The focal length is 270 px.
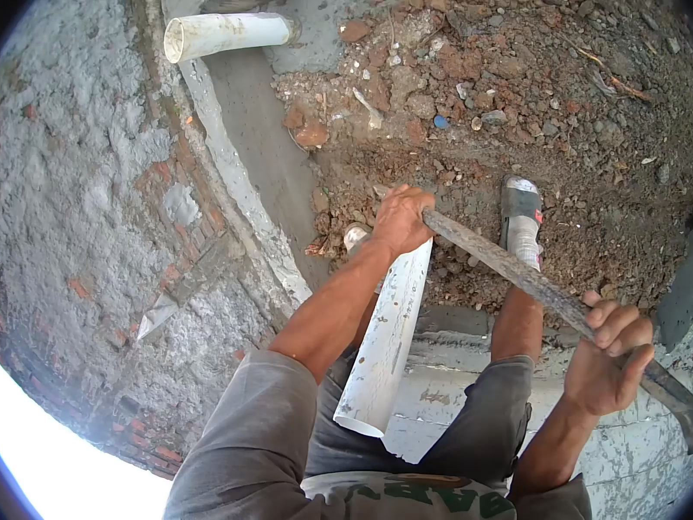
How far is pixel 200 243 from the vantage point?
1012mm

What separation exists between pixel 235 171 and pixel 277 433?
60.6cm

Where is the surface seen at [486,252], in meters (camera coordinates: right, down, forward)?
(0.159, -0.008, 0.274)

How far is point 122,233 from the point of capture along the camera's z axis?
0.69 metres

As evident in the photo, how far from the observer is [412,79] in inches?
16.80

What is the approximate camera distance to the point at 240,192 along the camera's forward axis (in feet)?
2.14

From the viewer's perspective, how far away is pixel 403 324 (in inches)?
18.84

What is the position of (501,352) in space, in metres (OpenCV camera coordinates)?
(0.285, 0.174, 0.414)

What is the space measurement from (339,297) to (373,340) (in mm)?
168

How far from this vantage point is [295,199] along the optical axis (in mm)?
736

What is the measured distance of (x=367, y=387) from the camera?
390 mm

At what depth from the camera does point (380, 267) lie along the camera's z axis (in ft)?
1.18

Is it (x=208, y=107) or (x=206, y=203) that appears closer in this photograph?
(x=208, y=107)

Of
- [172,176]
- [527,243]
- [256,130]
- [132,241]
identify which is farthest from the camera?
[172,176]

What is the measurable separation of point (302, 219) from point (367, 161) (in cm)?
25.1

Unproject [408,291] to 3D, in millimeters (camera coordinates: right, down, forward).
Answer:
(125, 64, 528)

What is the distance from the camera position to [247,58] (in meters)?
0.51

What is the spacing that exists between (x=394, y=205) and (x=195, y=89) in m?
0.57

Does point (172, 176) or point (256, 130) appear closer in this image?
point (256, 130)

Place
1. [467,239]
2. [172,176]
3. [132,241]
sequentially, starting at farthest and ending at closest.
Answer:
[172,176] > [132,241] > [467,239]

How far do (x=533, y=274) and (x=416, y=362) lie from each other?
0.71 m

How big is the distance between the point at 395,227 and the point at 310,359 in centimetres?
20.9
